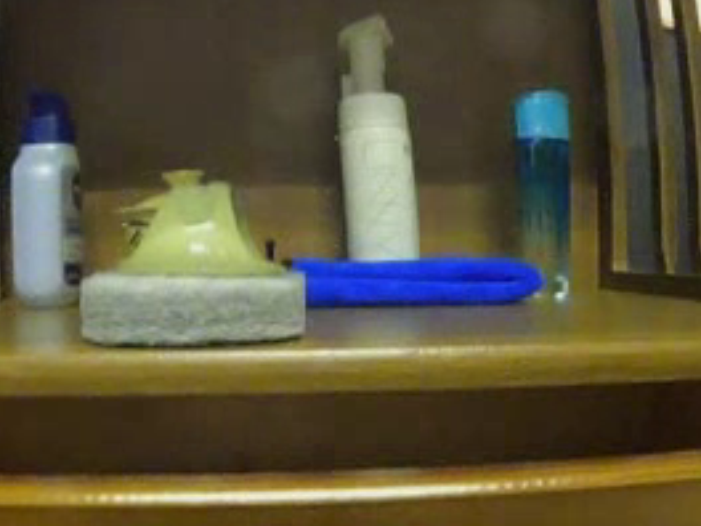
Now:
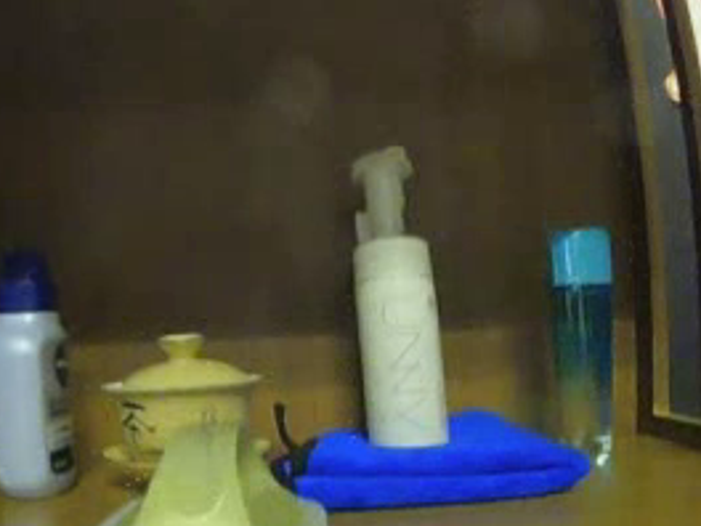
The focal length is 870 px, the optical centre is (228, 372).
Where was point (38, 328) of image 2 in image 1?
[59, 156]
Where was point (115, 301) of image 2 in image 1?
[124, 154]
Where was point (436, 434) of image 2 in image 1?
[409, 256]
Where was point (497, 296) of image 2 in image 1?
[470, 157]
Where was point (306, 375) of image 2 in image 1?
[295, 217]
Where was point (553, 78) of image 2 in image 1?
out of view
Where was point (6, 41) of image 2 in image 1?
out of view
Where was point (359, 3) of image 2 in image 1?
out of view
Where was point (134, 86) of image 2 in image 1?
out of view
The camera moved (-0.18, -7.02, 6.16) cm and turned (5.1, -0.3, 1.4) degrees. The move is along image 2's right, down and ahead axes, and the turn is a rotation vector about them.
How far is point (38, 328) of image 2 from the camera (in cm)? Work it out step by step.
Match in image 1: (59, 156)
Lens distortion: too large to triangulate
Depth ≈ 43.2 cm
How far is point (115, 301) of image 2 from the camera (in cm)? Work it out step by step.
Match in image 1: (124, 154)
Lens distortion: too large to triangulate
Depth ≈ 56.3 cm
